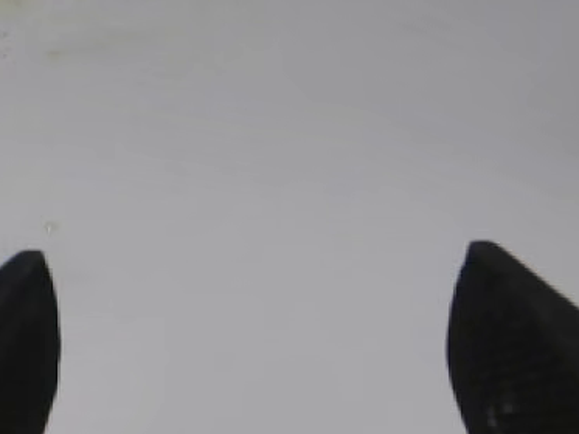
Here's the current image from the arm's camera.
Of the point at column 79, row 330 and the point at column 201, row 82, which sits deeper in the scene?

The point at column 201, row 82 is further away.

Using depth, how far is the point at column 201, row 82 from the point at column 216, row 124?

I get 3 cm.

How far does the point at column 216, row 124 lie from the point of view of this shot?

Estimated at 40 cm.

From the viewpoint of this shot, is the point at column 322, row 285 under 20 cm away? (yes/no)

No.

